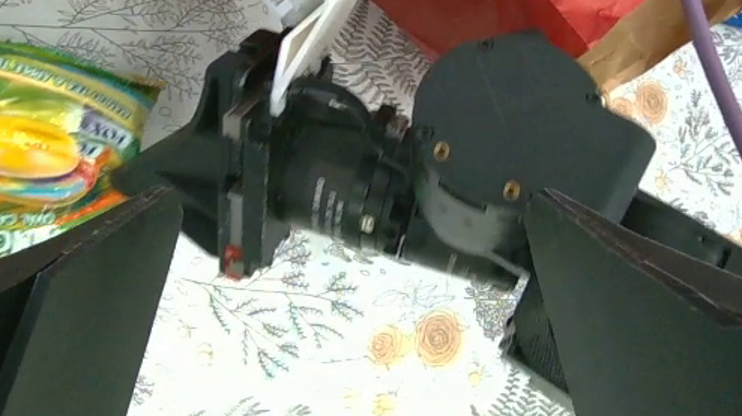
From the camera's view, which way, left or right, would the green packet near (6,135) need to slide to meet the gripper?
right

Would the green packet near (6,135) be left of centre in a horizontally flipped copy of this image?
no

